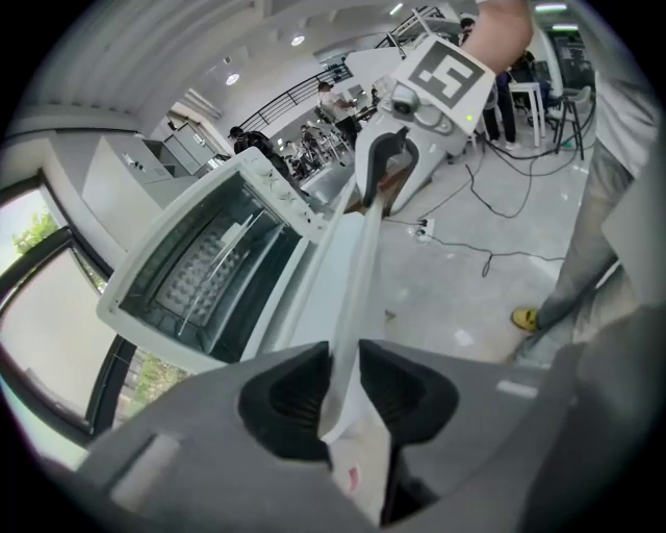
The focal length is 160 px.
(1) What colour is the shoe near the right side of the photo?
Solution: Yellow
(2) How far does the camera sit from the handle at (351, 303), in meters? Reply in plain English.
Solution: 0.130 m from the camera.
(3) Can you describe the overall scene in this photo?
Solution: A fisheye view shows a bright indoor workspace with a shiny pale floor, loose cables and several people in the background. A dark-tipped gripper is in the foreground, with a white toaster oven to the left and another gripper device bearing a black-and-white square marker ahead. Someone in grey trousers stands on the right.
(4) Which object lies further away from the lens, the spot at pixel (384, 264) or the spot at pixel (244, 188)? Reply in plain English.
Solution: The spot at pixel (384, 264) is the more distant one.
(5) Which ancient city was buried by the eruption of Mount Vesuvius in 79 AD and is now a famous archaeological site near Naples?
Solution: Pompeii
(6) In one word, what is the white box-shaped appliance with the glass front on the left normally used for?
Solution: Cooking
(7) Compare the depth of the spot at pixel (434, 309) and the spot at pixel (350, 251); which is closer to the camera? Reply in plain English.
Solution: Closer: the spot at pixel (350, 251)
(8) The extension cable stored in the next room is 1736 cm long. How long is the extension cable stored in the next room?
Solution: The extension cable is 1736 cm long.
